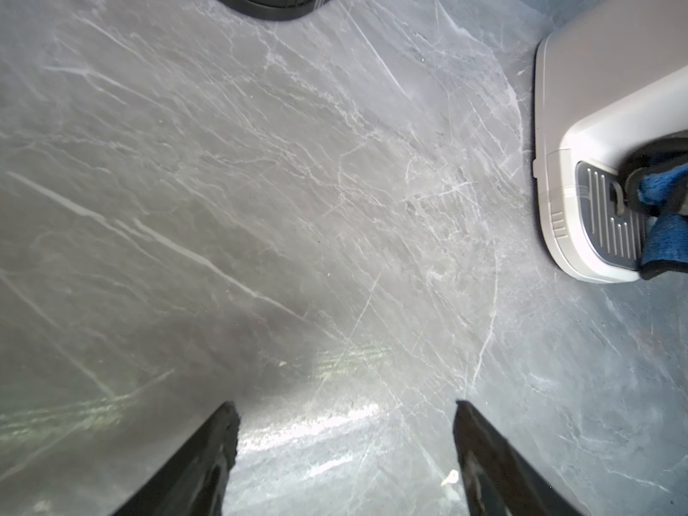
> Say the depth of point (142, 213).
(1) 0.124 m
(2) 0.070 m
1
> What's the depth of point (202, 289) in this frame?
(1) 0.074 m
(2) 0.024 m
(3) 0.042 m
(4) 0.130 m
4
> From the camera, how far is point (354, 336)?
(1) 0.158 m
(2) 0.507 m
(3) 0.283 m
1
> Out of point (508, 447) and point (630, 164), which one is the farther away?
(1) point (508, 447)
(2) point (630, 164)
2
> does point (87, 492) exceed 0.052 m in distance from the camera
(1) No
(2) Yes
2
